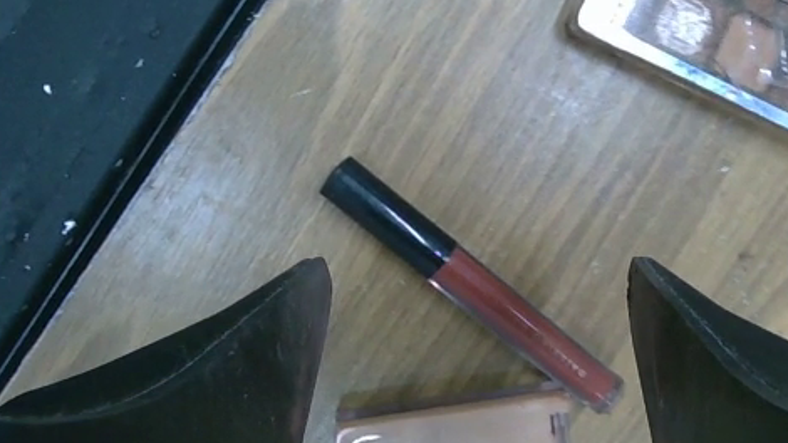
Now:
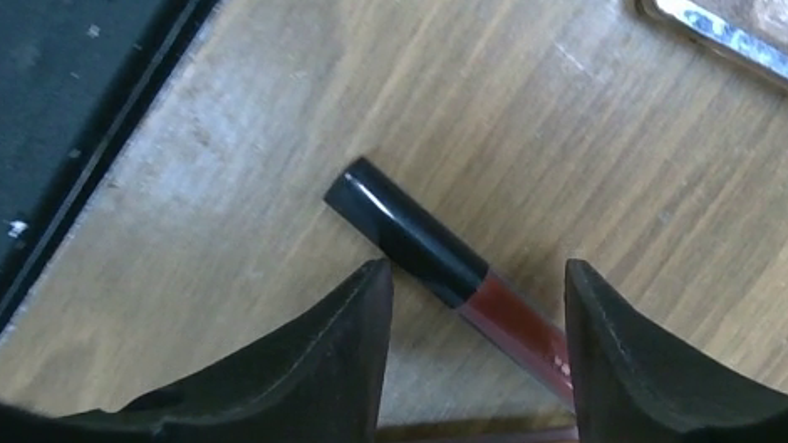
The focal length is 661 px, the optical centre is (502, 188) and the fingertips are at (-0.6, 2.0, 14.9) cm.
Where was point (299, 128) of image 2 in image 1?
[304, 135]
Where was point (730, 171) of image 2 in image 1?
[651, 159]
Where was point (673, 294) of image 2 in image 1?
[614, 263]
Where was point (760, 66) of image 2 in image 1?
[665, 70]
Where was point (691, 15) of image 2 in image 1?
[608, 34]
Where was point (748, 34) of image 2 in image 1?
[654, 47]
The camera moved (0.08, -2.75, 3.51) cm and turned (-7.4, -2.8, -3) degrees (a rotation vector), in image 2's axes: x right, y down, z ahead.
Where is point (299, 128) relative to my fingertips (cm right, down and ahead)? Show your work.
Same point in image 1: (304, 135)
Lens distortion: small
With the camera's turn undone = (304, 135) rotated by (7.4, 2.8, 3) degrees = (340, 39)
Disparity in y = 39 - 128 = -89 px
Pixels from centre = 39 - 188 = -149 px
Depth = (focal length · move down - pixels from centre · move ahead) / disparity = (661 · (-2.75) - (-149) · 3.51) / (-89) = (-1817.75 - (-522.99)) / (-89) = -1294.76 / (-89) = 14.5 cm
Right of the camera = (x - centre x) · depth / focal length = (299 - 502) · 14.5 / 661 = -4.5 cm
Down from the camera = (y - centre y) · depth / focal length = (128 - 188) · 14.5 / 661 = -1.3 cm
From the fingertips = (right, down, depth) - fingertips = (-4.5, -1.3, 14.5) - (-0.6, 2.0, 14.9) = (-3.9, -3.3, -0.4) cm
Between the fingers? no
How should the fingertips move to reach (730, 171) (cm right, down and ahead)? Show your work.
Same point in image 1: (651, 159)
Lens distortion: small
With the camera's turn undone = (651, 159) rotated by (7.4, 2.8, 3) degrees = (691, 81)
Disparity in y = 81 - 171 = -90 px
Pixels from centre = 81 - 188 = -107 px
Depth = (focal length · move down - pixels from centre · move ahead) / disparity = (661 · (-2.75) - (-107) · 3.51) / (-90) = (-1817.75 - (-375.57)) / (-90) = -1442.18 / (-90) = 16.0 cm
Right of the camera = (x - centre x) · depth / focal length = (730 - 502) · 16.0 / 661 = 5.5 cm
Down from the camera = (y - centre y) · depth / focal length = (171 - 188) · 16.0 / 661 = -0.4 cm
From the fingertips = (right, down, depth) - fingertips = (5.5, -0.4, 16.0) - (-0.6, 2.0, 14.9) = (6.1, -2.4, 1.1) cm
Between the fingers? no
